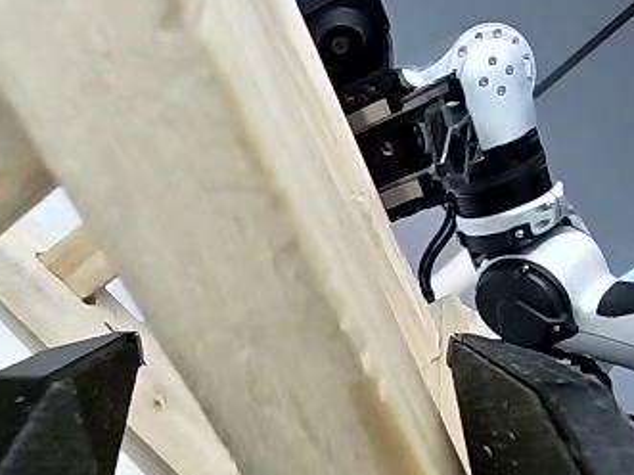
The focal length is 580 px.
Operator: What is the depth value of point (326, 35)? Measure in metres.
Robot: 0.266 m
Operator: nearer the camera? point (133, 123) or point (579, 248)
Robot: Point (133, 123)
Operator: Work out how far point (194, 98) is from the camera's viewpoint. Measure in metres.
Robot: 0.060 m
Operator: Please report the distance between the lens and point (161, 445). Measure in metres.
Robot: 0.249 m
Operator: distance camera point (504, 267)
Measure in metres.
Robot: 0.374 m
Operator: How far away from the viewer does point (75, 242) sit? Measure in metres.
Robot: 0.287 m
